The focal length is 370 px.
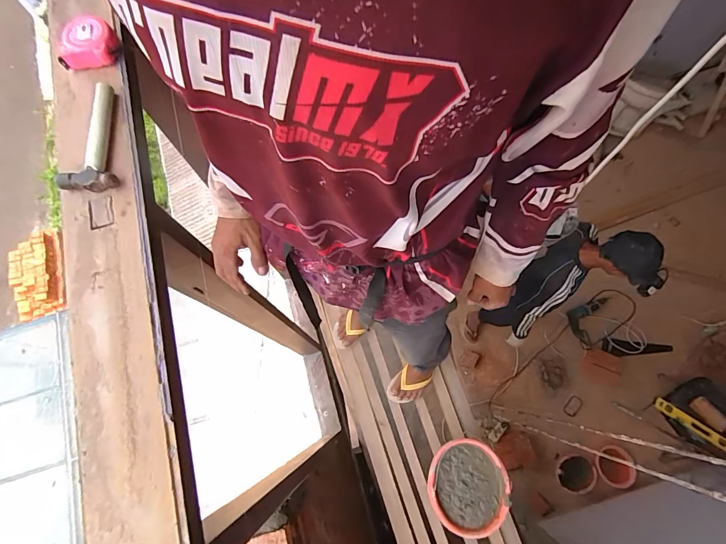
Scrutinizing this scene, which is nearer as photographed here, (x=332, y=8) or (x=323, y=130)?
(x=332, y=8)

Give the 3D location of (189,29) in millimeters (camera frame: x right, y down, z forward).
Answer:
(-92, -129, 208)

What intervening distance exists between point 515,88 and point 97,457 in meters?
0.642

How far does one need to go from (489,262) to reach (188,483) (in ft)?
1.758

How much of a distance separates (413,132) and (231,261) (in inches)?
16.38

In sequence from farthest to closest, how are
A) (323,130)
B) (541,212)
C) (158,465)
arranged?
(158,465)
(541,212)
(323,130)

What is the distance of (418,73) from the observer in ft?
0.630

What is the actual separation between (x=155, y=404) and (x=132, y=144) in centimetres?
45.2

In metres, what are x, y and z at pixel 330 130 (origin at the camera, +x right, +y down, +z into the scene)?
(-0.019, -0.084, 0.229)

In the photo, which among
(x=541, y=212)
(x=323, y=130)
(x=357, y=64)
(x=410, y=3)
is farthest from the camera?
(x=541, y=212)

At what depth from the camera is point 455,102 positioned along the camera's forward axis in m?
0.208

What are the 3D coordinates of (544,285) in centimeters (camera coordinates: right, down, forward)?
(92.4, 7.0, 186.6)

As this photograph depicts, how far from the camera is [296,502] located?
1026 mm

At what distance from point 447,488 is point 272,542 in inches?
20.91

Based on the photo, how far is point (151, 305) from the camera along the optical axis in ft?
1.880

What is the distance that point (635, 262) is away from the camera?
1498 millimetres

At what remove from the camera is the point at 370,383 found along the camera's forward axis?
4.372ft

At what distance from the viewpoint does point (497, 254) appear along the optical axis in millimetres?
547

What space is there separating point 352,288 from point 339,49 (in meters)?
0.384

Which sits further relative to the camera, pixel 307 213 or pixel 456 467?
pixel 456 467

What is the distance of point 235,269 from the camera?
1.890 feet

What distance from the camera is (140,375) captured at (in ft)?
1.764

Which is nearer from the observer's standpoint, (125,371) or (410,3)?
(410,3)
